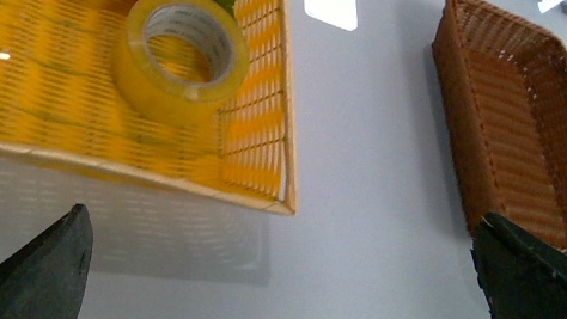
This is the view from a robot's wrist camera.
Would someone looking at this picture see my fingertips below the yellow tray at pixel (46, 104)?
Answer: Yes.
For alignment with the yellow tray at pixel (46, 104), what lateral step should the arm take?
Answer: About 153 millimetres left.
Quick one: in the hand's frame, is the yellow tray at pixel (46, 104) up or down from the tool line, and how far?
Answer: It's 98 millimetres down in the gripper's frame.
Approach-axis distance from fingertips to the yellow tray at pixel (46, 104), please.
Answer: 247 millimetres in the pointing direction.
